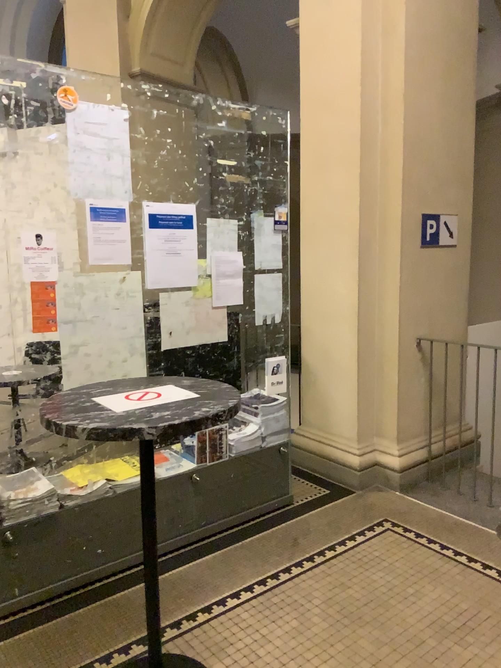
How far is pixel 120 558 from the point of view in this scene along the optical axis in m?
2.81

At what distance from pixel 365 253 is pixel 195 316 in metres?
1.38

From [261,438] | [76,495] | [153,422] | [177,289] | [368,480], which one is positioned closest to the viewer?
[153,422]

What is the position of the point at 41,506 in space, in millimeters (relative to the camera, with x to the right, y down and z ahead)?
(-949, 821, 2529)

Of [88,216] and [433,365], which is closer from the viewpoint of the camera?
[88,216]

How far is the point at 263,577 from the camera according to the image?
2705 millimetres

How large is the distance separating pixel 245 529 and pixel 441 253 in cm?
227

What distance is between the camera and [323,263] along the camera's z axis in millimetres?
3807

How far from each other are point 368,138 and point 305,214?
65 cm

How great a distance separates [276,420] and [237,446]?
323mm

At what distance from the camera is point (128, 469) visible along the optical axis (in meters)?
2.81

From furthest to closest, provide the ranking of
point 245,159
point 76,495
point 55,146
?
1. point 245,159
2. point 76,495
3. point 55,146

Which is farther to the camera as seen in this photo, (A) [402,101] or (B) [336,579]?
(A) [402,101]

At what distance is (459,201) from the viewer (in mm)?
3949

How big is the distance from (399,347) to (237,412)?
47.9 inches

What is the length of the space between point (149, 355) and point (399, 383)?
5.93 feet

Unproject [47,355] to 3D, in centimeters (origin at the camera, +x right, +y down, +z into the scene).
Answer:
(-90, 13, 247)

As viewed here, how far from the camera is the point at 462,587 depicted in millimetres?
2600

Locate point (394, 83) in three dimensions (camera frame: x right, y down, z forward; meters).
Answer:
(0.91, -1.53, 3.49)

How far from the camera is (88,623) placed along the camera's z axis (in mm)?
2389

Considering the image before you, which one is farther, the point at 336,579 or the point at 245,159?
the point at 245,159

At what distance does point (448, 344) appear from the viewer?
394 cm

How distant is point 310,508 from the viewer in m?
3.42
